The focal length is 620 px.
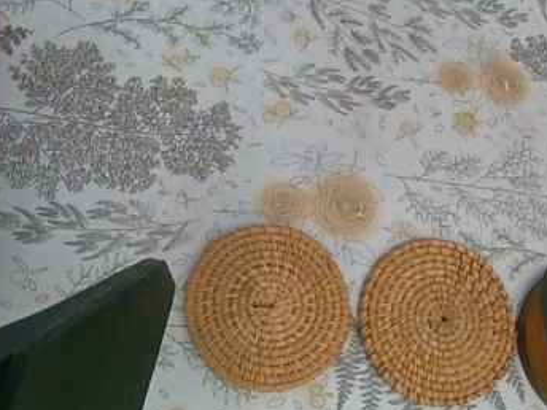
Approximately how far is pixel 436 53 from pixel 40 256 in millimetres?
305

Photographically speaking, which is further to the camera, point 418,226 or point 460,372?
point 418,226

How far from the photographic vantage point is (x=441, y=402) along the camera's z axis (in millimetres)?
365

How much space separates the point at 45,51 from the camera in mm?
410

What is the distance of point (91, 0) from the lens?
0.427 meters

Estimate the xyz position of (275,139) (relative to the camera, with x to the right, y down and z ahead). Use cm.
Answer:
(0.2, -4.4, 41.3)

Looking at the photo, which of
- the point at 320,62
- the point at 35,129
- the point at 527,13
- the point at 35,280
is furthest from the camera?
the point at 527,13

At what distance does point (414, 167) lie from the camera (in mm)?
423

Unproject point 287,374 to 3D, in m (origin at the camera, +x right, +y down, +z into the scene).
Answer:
(0.008, 0.097, 0.358)

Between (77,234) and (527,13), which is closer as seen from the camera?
(77,234)

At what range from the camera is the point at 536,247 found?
416 mm

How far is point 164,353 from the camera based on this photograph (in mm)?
358

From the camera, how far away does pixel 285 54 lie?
436 mm

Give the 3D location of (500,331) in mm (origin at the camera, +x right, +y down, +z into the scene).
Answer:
(146, 82, 386)

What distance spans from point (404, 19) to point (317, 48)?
0.078m

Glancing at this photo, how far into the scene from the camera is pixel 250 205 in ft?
1.297

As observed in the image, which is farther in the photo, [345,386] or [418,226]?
[418,226]

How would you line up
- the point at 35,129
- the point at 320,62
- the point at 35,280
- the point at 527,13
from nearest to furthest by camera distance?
the point at 35,280, the point at 35,129, the point at 320,62, the point at 527,13

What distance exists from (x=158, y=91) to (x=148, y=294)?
289mm

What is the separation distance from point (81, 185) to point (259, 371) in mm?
151

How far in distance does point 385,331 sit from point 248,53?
20.9 centimetres

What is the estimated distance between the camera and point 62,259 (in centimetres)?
36.8

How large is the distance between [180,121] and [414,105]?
0.164 m
